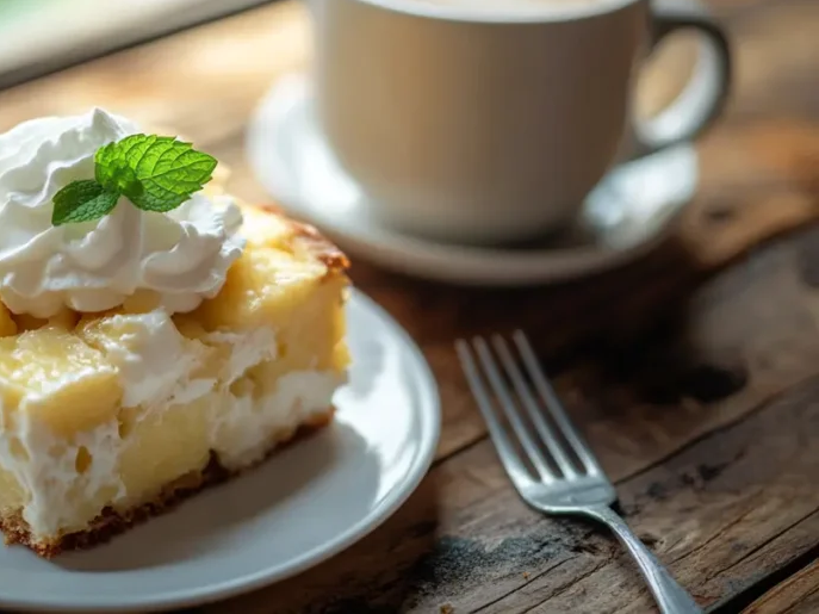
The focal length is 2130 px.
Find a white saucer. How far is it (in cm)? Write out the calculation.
Position in the image: (358, 233)
Edge pixels: (255, 173), (665, 236)
Size in the image = sqrt((665 - 255)^2 + (236 - 173)^2) = 415 px
Actual size ≈ 11.9 cm
Distance = focal length * actual size / size in the image = 2130 * 11.9 / 415 = 61.1 cm
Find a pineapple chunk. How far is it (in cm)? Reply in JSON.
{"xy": [42, 380], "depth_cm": 45.3}
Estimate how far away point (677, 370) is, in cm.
55.8
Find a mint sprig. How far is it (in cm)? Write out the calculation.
Position in the image: (136, 178)
Edge pixels: (53, 203), (211, 156)
Size in the image = sqrt((211 - 53)^2 + (203 - 156)^2) = 165 px
Actual size ≈ 3.8 cm
Distance = focal length * actual size / size in the image = 2130 * 3.8 / 165 = 49.1 cm
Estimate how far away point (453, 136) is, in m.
0.570
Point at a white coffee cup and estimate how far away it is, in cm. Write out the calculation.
Position in the image: (494, 69)
Edge pixels: (314, 59), (727, 81)
Size in the image = sqrt((727 - 314)^2 + (81 - 59)^2) = 414 px
Actual size ≈ 11.2 cm
Distance = focal length * actual size / size in the image = 2130 * 11.2 / 414 = 57.6 cm
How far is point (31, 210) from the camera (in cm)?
48.7
